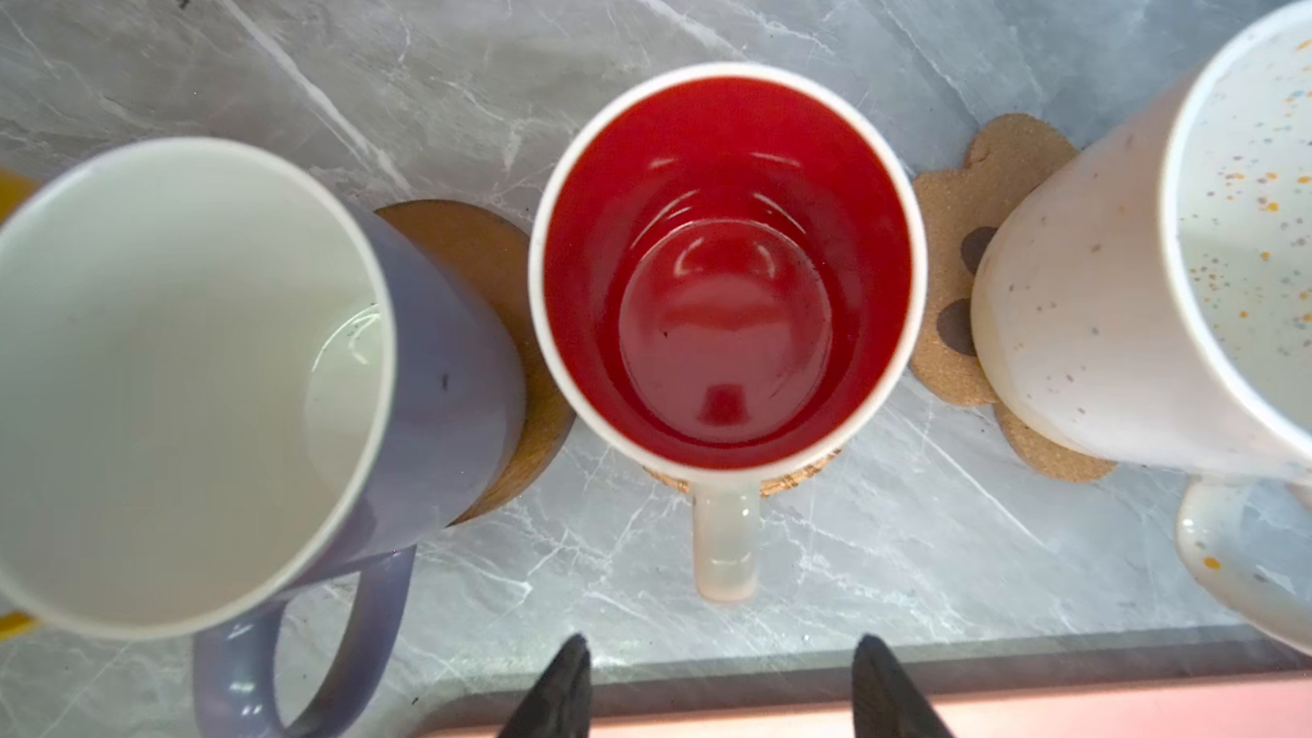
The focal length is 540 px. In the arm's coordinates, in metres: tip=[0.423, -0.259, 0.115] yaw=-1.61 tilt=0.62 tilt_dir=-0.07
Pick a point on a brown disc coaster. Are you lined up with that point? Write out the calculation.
Brown disc coaster: at (474, 242)
Spot straight below the gripper: (711, 561)
Offset right in the picture ≈ -0.084 m
Offset up in the picture ≈ 0.106 m
Picture right, in the arm's axes = (cos(yaw), sin(yaw)) = (cos(-1.61), sin(-1.61)) = (-0.039, -0.999)
Picture up, in the arm's axes = (-sin(yaw), cos(yaw)) = (0.999, -0.039)
Move = offset right × picture right + offset up × picture up = -0.084 × (-0.039, -0.999) + 0.106 × (0.999, -0.039) = (0.109, 0.080) m
Target = tip + move = (0.423, -0.259) + (0.109, 0.080) = (0.532, -0.179) m
Distance to move = √(0.109² + 0.080²) = 0.135 m
Lined up (within 0.02 m)? 0.135 ≥ 0.02, so no
